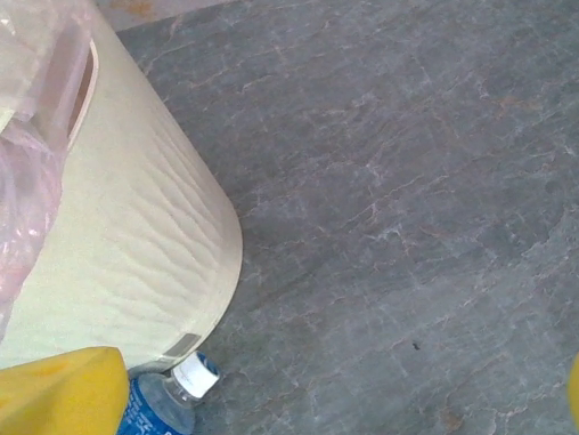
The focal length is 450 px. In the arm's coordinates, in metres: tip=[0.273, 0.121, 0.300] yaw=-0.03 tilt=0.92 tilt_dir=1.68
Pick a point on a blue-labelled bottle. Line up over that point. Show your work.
Blue-labelled bottle: at (157, 421)
Spot straight below the gripper: (413, 405)
Offset right in the image ≈ -0.179 m
Offset up in the image ≈ -0.010 m
Image right, in the arm's axes = (cos(yaw), sin(yaw)) = (cos(-0.03), sin(-0.03)) = (1.000, -0.030)
Image up, in the arm's axes = (-sin(yaw), cos(yaw)) = (0.030, 1.000)
Move = offset right × image right + offset up × image up = -0.179 × (1.000, -0.030) + (-0.010) × (0.030, 1.000) = (-0.179, -0.005) m
New position = tip + move = (0.273, 0.121) + (-0.179, -0.005) = (0.094, 0.116) m
Length of the move = √((-0.179)² + (-0.005)²) = 0.179 m
Lined up before moving (within 0.02 m)? 0.179 ≥ 0.02, so no
